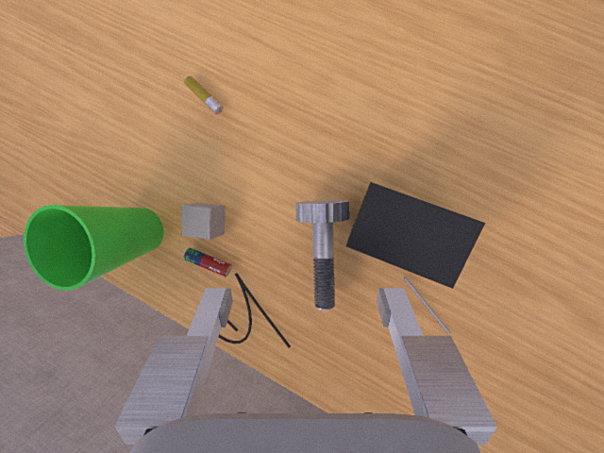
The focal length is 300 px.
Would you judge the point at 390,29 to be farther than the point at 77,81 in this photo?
No

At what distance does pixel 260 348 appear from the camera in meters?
0.33

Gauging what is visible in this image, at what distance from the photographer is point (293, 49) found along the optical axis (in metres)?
0.28

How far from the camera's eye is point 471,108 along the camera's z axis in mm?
254

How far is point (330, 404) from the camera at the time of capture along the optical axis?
0.32 metres

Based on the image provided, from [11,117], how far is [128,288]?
9.66 inches

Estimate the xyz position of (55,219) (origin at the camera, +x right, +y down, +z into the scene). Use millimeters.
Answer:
(-217, -6, 264)

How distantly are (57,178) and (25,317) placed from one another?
0.52m

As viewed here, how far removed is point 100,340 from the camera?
27.43 inches

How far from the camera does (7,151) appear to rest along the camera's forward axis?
365mm

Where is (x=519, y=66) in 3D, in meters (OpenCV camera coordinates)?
(0.175, -0.129, 0.242)

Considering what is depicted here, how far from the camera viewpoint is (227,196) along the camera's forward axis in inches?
12.30

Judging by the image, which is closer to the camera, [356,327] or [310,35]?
[310,35]

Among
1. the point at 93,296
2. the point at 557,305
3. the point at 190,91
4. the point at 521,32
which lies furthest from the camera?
the point at 93,296

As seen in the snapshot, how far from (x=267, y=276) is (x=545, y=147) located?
0.27 meters

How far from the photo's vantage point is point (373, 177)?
0.28 meters

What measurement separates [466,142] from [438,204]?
0.06 meters
